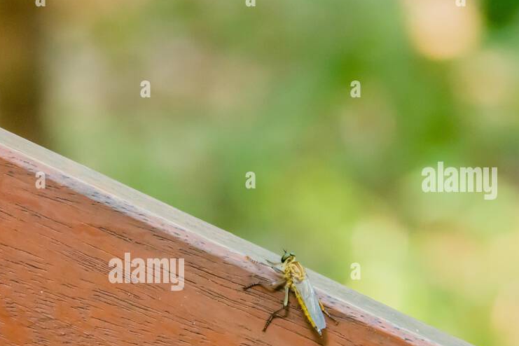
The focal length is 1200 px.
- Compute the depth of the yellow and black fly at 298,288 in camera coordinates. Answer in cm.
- 27.5 cm
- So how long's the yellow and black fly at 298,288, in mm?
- 25 mm
